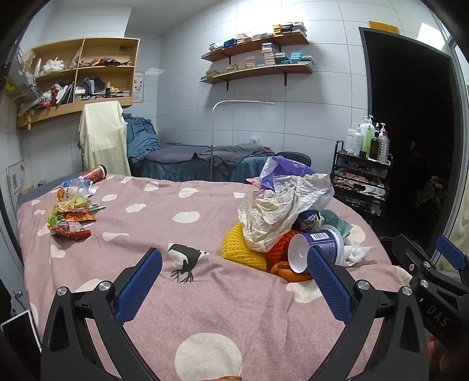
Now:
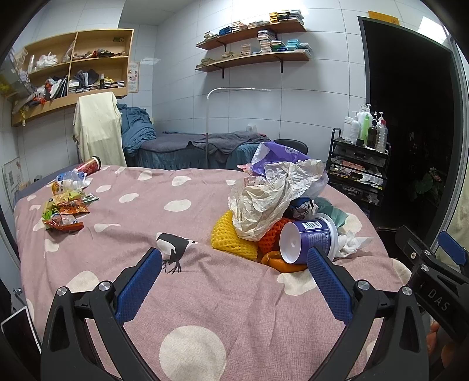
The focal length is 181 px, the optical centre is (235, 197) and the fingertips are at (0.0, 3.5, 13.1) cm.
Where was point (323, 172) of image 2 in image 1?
[329, 186]
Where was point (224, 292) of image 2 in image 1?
[237, 300]
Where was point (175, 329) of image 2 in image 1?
[191, 336]
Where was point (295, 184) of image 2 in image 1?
[303, 197]
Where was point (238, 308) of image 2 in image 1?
[251, 315]
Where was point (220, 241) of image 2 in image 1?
[231, 252]
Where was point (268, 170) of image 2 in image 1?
[277, 184]
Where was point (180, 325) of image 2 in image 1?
[195, 332]
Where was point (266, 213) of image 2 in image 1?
[276, 225]
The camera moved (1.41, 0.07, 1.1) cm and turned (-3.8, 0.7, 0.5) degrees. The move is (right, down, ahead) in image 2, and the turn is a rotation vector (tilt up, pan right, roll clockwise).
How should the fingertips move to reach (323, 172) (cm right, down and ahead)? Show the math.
In image 1: (329, 186)
Lens distortion: too large to triangulate
Depth by eye ≈ 25.3 cm
Right of the camera ≈ 13.5 cm
Down from the camera ≈ -3.7 cm
From the fingertips = (right, down, depth) − fingertips = (13.5, -3.7, 25.3) − (0.0, 3.5, 13.1) = (13.5, -7.2, 12.2) cm
Is that point where the fingertips would close? no
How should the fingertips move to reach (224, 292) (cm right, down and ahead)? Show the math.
In image 1: (237, 300)
Lens distortion: too large to triangulate
Depth by eye ≈ 19.1 cm
Right of the camera ≈ -1.3 cm
Down from the camera ≈ 11.2 cm
From the fingertips = (right, down, depth) − fingertips = (-1.3, 11.2, 19.1) − (0.0, 3.5, 13.1) = (-1.3, 7.7, 6.0) cm
Is that point where the fingertips would close? no
